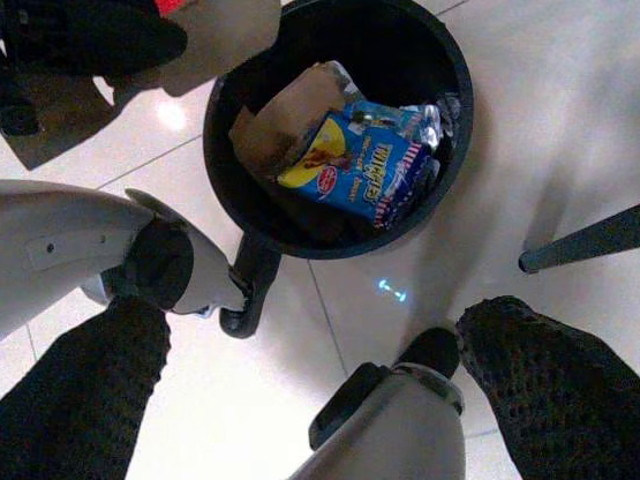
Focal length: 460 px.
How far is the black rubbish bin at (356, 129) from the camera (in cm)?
45.3
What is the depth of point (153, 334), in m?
0.098
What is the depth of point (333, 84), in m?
0.545
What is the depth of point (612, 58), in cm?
53.3
